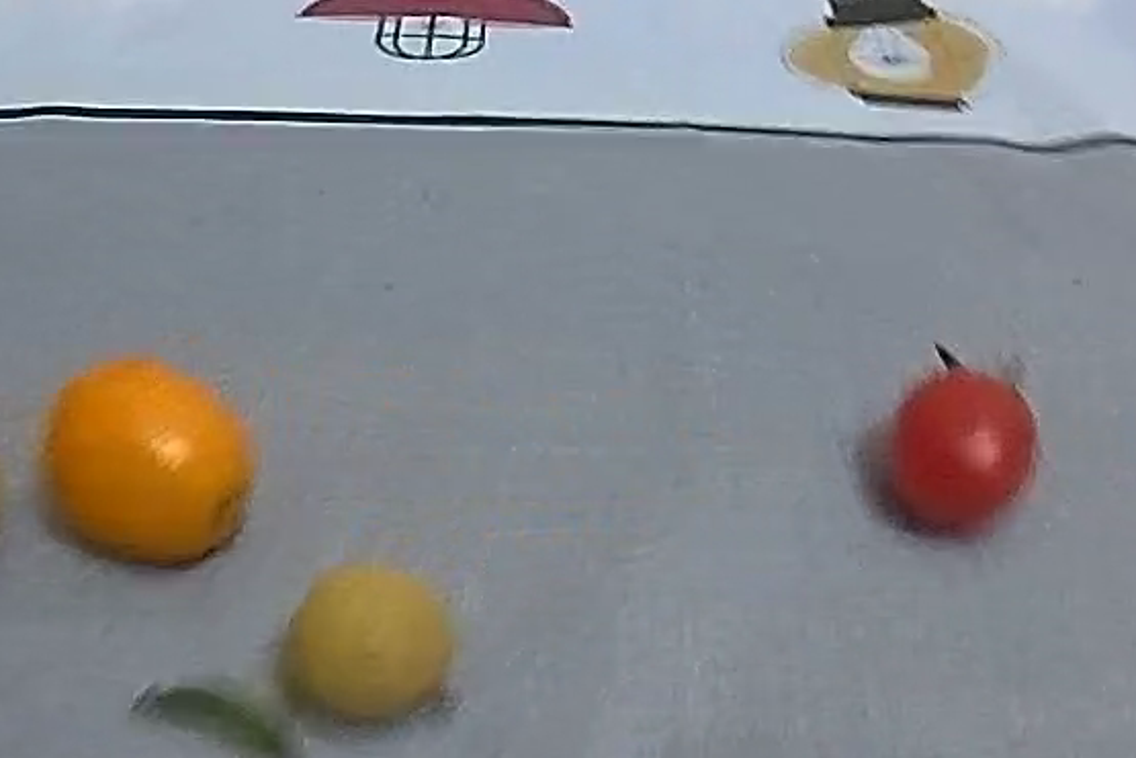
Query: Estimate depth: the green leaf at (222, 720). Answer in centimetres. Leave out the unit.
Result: 25.5
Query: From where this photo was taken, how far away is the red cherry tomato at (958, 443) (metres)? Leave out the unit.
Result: 0.287
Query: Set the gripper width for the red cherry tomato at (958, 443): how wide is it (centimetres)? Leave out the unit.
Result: 3.1
